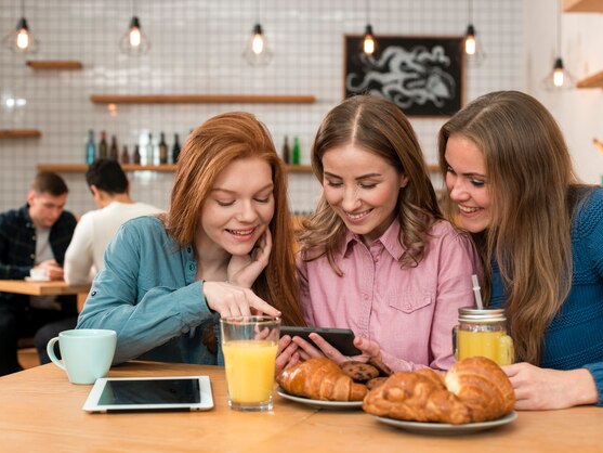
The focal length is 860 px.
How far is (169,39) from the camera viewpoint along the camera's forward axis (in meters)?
6.87

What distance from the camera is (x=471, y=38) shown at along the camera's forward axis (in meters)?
5.82

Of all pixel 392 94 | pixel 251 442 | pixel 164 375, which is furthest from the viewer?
pixel 392 94

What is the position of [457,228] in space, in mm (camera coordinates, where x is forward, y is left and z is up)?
(2034, -367, -4)

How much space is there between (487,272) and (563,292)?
0.62 ft

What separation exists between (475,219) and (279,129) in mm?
4987

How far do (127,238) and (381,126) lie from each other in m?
0.64

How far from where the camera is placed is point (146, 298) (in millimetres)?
1839

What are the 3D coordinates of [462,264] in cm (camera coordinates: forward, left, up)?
(195, -36, -9)

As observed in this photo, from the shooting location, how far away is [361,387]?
1409 millimetres

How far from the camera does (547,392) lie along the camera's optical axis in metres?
1.44

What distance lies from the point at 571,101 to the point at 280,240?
399 centimetres

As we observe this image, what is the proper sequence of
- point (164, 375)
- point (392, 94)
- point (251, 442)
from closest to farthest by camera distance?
1. point (251, 442)
2. point (164, 375)
3. point (392, 94)

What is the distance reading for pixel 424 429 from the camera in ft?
4.07

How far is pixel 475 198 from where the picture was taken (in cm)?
188

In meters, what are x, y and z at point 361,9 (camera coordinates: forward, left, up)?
(6.81, -0.47, 1.71)

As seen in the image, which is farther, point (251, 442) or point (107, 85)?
point (107, 85)

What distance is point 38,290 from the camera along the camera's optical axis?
4284 mm

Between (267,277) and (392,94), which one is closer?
(267,277)

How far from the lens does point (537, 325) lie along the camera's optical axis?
179 cm

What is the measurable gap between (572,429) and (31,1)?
21.3 feet

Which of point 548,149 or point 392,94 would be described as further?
point 392,94

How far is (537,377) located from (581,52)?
4.27 m
